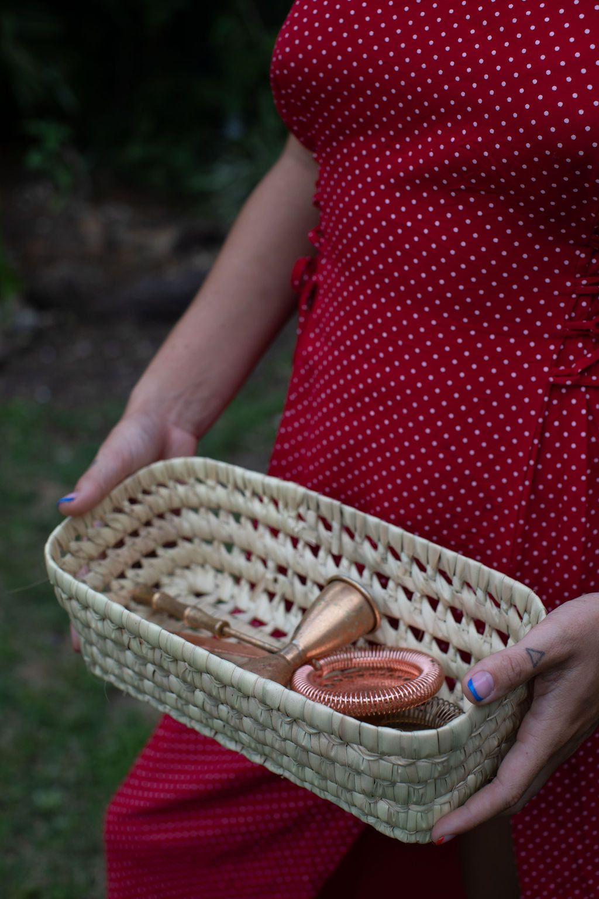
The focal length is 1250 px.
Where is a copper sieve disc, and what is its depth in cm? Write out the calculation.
Location: (370, 680)
Edge pixels: (291, 684), (444, 675)
Span in pixels = sqrt((444 - 291)^2 + (684 - 675)^2) = 153 px
Actual span: about 9.4 cm
Distance from the camera = focal length * actual span / span in pixels = 1250 * 9.4 / 153 = 76.8 cm
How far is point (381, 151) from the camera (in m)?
0.779
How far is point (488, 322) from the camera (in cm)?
76.5
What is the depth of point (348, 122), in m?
0.787
